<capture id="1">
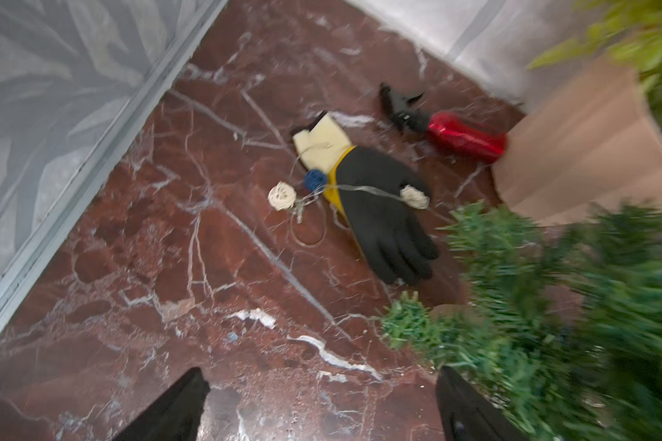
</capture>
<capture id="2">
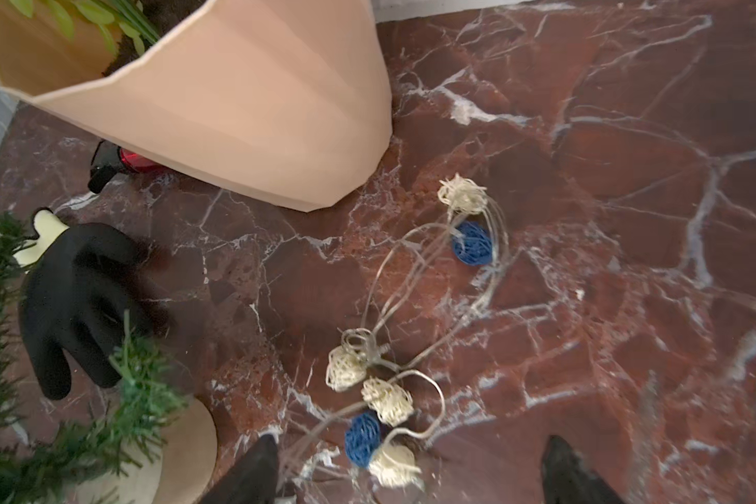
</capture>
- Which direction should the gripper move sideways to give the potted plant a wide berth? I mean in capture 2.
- Right.
